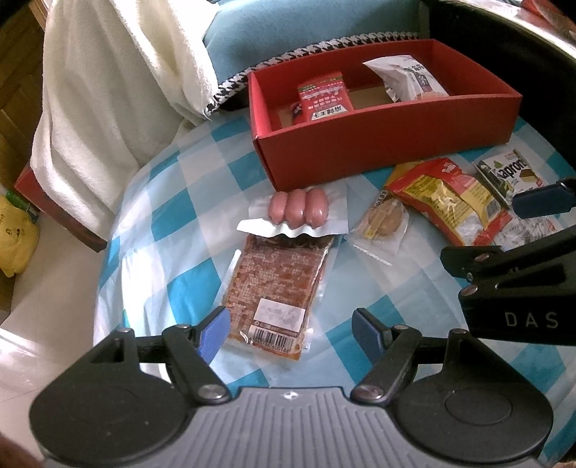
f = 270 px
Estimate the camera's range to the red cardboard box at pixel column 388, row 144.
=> Depth: 217 millimeters.
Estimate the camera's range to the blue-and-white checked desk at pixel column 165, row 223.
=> Depth: 280 millimeters.
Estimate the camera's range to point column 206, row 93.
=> Depth: 272 millimeters.
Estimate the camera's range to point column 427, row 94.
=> Depth: 230 millimeters.
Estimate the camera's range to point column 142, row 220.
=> Depth: 293 millimeters.
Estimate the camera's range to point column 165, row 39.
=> Depth: 222 millimeters.
